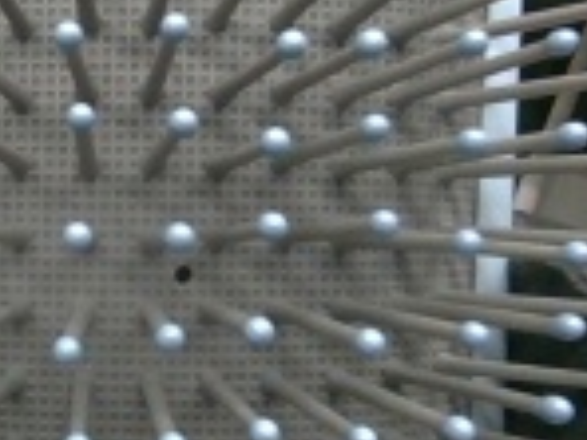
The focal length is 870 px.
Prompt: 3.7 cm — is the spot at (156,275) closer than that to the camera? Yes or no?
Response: No.

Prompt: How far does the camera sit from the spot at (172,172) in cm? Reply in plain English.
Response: It's about 8.2 cm away.

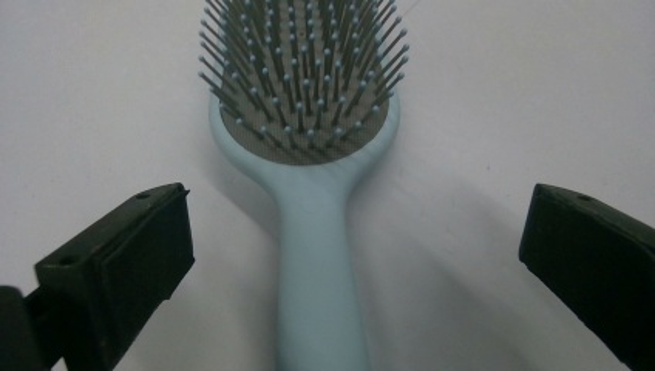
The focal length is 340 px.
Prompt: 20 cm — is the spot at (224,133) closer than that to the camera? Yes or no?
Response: Yes.

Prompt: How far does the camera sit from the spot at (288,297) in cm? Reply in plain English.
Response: It's about 9.3 cm away.

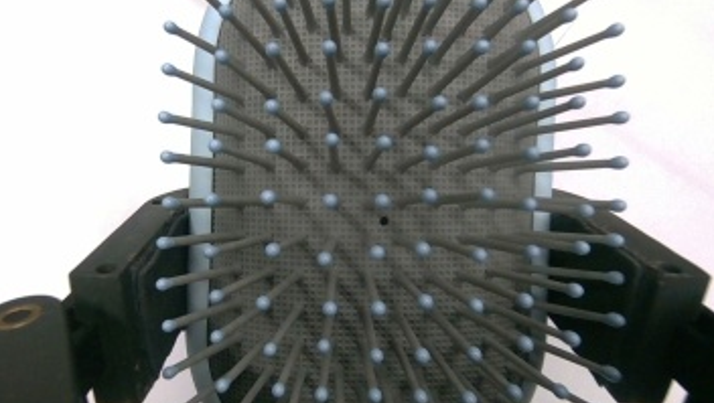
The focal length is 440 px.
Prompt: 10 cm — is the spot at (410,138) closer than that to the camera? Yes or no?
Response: Yes.

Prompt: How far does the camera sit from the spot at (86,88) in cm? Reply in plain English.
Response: It's about 19.5 cm away.

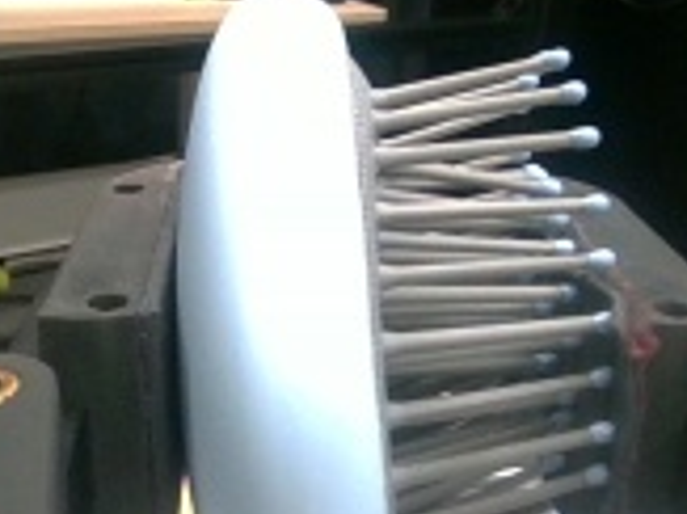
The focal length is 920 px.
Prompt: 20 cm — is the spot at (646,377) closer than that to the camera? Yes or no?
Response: Yes.

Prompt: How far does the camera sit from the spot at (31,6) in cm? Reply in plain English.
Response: It's about 125.3 cm away.

